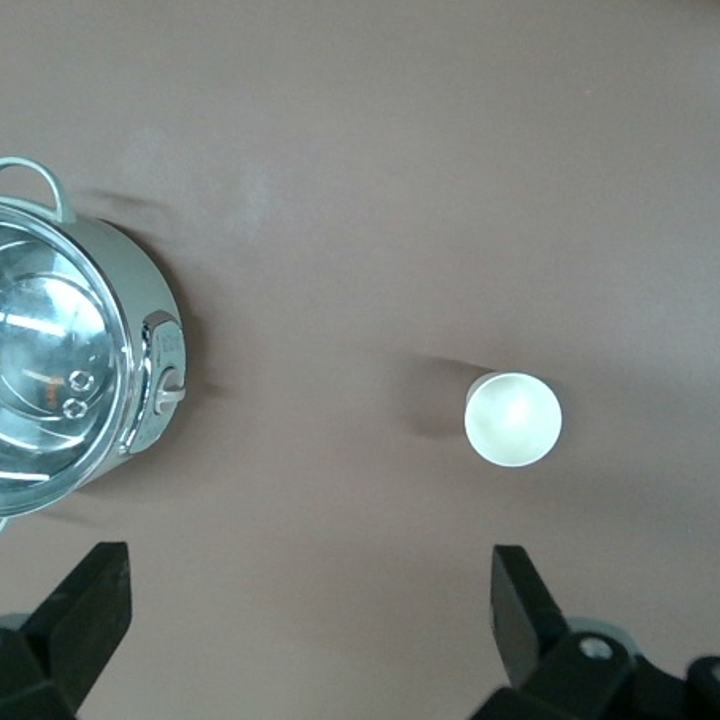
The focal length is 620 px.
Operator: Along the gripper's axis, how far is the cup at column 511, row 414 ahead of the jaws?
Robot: That'd be 332 mm.
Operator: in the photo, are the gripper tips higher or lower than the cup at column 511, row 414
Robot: The gripper tips are lower in the photo.
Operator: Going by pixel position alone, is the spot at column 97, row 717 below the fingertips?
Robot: Yes.
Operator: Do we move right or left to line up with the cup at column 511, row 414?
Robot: That's right.
